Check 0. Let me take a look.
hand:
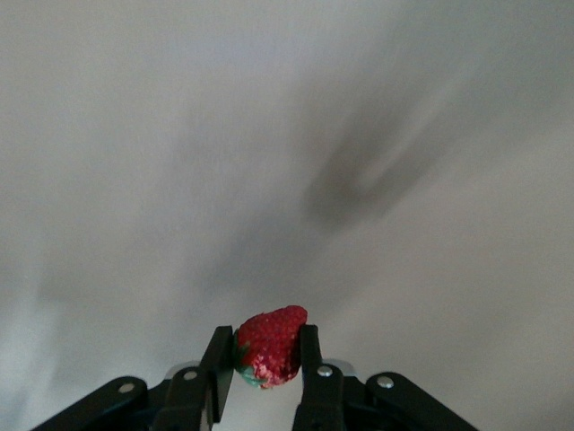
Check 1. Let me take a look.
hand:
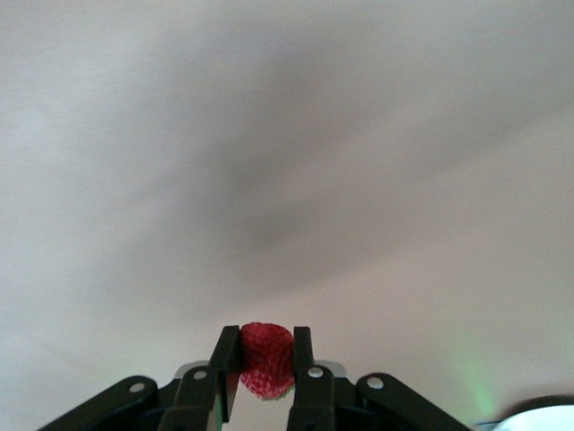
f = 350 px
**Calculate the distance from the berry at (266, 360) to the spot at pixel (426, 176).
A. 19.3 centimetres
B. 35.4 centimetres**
A

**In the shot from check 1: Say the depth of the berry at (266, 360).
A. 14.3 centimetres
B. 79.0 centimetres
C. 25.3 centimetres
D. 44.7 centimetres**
A

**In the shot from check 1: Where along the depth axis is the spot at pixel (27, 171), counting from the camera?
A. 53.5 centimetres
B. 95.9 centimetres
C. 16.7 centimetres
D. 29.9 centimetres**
D

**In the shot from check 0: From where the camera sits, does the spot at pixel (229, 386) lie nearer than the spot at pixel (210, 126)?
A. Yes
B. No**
A

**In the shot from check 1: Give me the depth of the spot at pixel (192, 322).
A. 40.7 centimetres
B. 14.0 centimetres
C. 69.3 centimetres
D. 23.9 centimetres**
A

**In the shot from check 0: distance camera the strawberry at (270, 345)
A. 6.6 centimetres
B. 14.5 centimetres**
B

